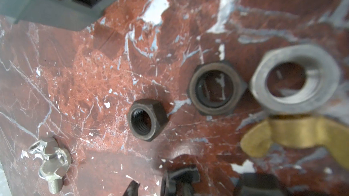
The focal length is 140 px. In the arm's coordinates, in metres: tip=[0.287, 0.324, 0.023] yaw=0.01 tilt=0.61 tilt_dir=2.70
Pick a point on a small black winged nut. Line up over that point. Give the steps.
Small black winged nut: at (174, 187)
Going straight down, the gripper lands at: (162, 179)
Offset right in the image ≈ 0.011 m
Offset up in the image ≈ 0.001 m
Image right, in the arm's axes = (cos(yaw), sin(yaw)) = (cos(0.01), sin(0.01)) = (1.000, 0.010)
Image up, in the arm's axes = (-sin(yaw), cos(yaw)) = (-0.010, 1.000)
Move = offset right * image right + offset up * image up = 0.011 * (1.000, 0.010) + 0.001 * (-0.010, 1.000) = (0.011, 0.001) m
New position = tip + move = (0.287, 0.324) + (0.011, 0.001) = (0.298, 0.325) m
Length of the move = sqrt(0.011^2 + 0.001^2) = 0.011 m
Lined up already (within 0.02 m)? 0.011 < 0.02, so yes
